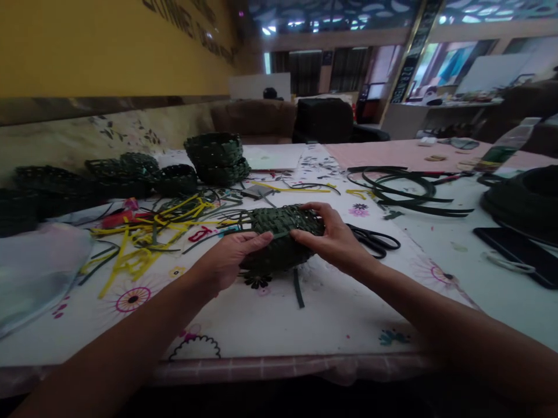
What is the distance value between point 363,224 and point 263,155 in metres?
0.692

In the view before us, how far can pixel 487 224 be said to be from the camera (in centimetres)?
45.1

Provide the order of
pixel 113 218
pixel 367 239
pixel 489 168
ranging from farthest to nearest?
pixel 489 168 → pixel 113 218 → pixel 367 239

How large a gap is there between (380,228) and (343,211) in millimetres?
109

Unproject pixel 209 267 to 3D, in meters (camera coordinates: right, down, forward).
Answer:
(-0.085, 0.095, 0.217)

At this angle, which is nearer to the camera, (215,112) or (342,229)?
(342,229)

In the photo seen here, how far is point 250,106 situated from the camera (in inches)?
57.74

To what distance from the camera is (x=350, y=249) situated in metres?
0.225

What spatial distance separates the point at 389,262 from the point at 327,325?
0.191 metres

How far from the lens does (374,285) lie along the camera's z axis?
0.717 ft

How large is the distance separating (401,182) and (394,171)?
110 mm

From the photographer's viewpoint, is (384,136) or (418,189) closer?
(418,189)

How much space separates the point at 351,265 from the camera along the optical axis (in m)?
0.219

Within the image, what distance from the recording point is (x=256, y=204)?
551 mm

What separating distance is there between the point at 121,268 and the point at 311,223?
1.302 ft

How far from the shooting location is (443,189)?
1.976 feet

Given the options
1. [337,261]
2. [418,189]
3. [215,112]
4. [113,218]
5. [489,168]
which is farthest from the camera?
[215,112]

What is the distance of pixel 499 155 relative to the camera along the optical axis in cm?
63.6

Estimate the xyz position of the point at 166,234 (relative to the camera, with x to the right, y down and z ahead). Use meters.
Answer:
(-0.279, 0.083, 0.442)

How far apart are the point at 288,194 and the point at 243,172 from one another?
21.2 cm

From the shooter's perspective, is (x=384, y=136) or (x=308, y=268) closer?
(x=308, y=268)

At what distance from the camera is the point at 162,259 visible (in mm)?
375

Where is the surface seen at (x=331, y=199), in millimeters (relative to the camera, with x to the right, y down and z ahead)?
(159, -37, 558)
